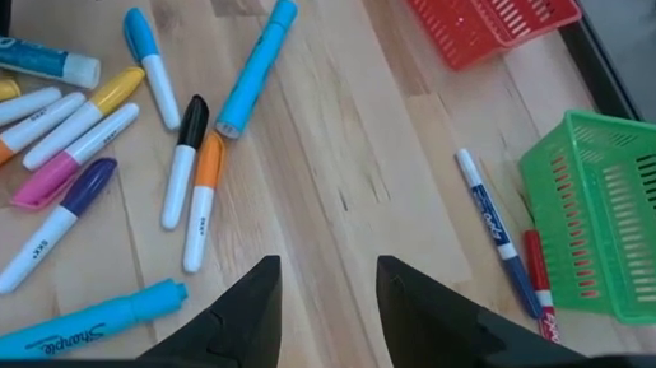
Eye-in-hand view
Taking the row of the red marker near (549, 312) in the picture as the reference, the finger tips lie above it.
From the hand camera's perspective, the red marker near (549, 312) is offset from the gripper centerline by 13 centimetres down.
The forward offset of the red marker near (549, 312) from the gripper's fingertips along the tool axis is 16 centimetres.
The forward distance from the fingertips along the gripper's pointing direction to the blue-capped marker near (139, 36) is 19 centimetres.
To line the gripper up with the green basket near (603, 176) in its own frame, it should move 27 centimetres right and 6 centimetres down.
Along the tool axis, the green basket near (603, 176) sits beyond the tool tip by 26 centimetres.
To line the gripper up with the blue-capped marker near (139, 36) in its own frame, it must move 6 centimetres up.
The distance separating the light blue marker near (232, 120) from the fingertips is 17 centimetres.
